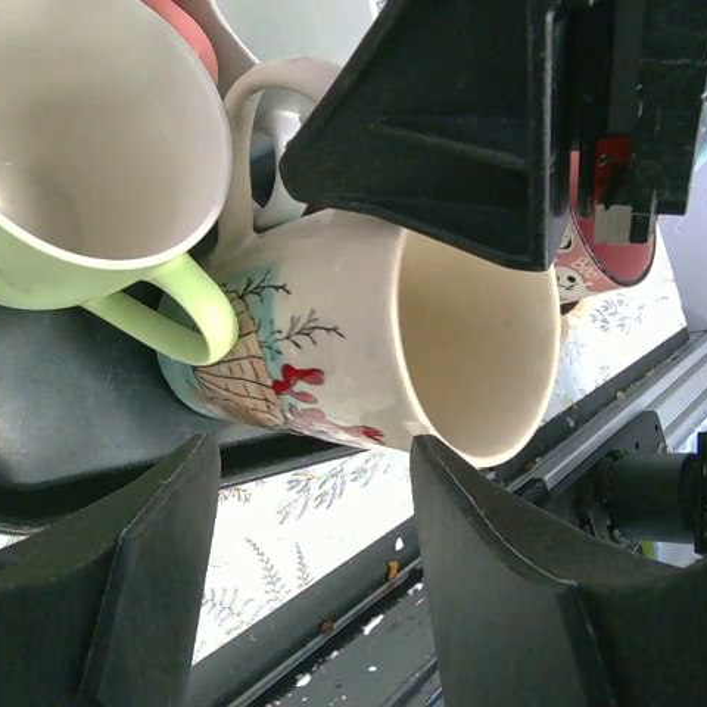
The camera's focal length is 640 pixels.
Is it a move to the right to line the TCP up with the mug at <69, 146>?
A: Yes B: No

B: No

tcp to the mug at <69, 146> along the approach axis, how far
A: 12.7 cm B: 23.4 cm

A: 12.7 cm

